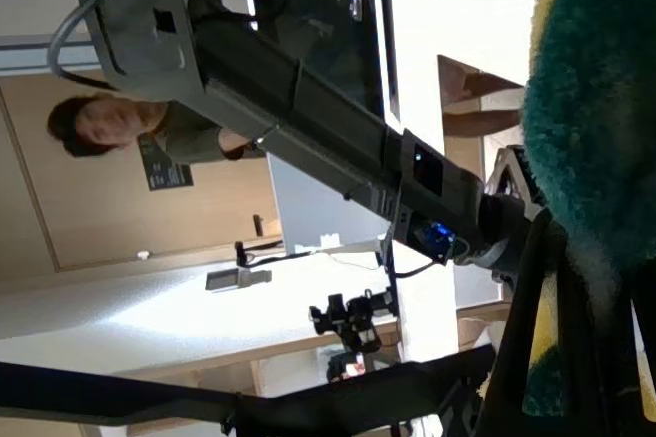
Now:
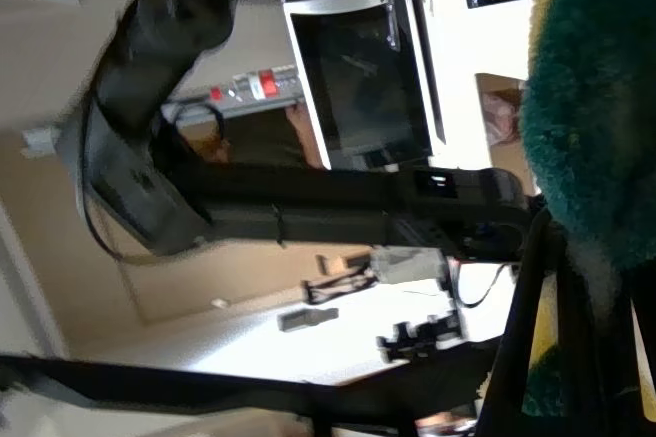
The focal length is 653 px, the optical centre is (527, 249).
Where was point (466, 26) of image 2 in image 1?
[433, 6]
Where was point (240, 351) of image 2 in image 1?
[161, 307]
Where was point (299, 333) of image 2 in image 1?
[227, 294]
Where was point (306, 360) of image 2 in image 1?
[231, 323]
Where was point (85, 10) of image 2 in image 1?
out of view
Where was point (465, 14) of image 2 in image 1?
out of view
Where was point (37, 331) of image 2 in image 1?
out of view
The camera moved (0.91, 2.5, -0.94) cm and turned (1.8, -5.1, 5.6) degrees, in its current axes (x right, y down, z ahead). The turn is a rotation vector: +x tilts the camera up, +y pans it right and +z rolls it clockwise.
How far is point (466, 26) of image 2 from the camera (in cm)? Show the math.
In image 1: (433, 6)
Lens distortion: small
Without the rotation = (433, 6) rotated by (-1.8, 5.1, -5.6) degrees = (471, 39)
Disparity in y = 39 − 26 = 13 px
Pixels from centre = 39 − 249 = -210 px
Depth = (focal length × move down − pixels from centre × move ahead) ÷ disparity = (653 × 2.5 − (-210) × (-0.94)) ÷ 13 = (1632.5 − 197.4) ÷ 13 = 1435.1 ÷ 13 = 110.4 cm
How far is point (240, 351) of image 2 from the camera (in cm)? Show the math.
In image 1: (161, 307)
Lens distortion: small
Without the rotation = (161, 307) rotated by (-1.8, 5.1, -5.6) degrees = (241, 356)
Disparity in y = 356 − 351 = 5 px, too small to triangulate
Depth by eye ≈ 332.0 cm
